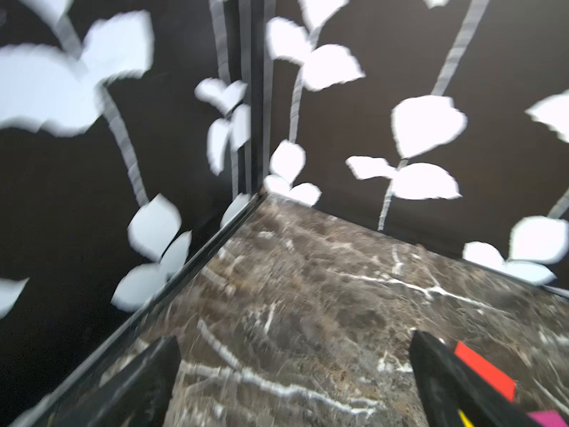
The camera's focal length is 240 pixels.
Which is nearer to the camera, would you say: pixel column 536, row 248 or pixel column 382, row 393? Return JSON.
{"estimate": "pixel column 382, row 393"}
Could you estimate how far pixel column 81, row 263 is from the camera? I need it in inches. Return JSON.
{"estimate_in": 10.9}
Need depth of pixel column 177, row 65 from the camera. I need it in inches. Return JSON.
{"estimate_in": 12.1}
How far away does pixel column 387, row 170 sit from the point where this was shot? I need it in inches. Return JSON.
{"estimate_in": 17.7}
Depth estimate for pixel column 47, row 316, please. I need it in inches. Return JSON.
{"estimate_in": 10.2}
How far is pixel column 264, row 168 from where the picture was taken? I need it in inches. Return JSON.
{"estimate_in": 21.9}
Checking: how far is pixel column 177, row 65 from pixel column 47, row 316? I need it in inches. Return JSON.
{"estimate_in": 12.0}
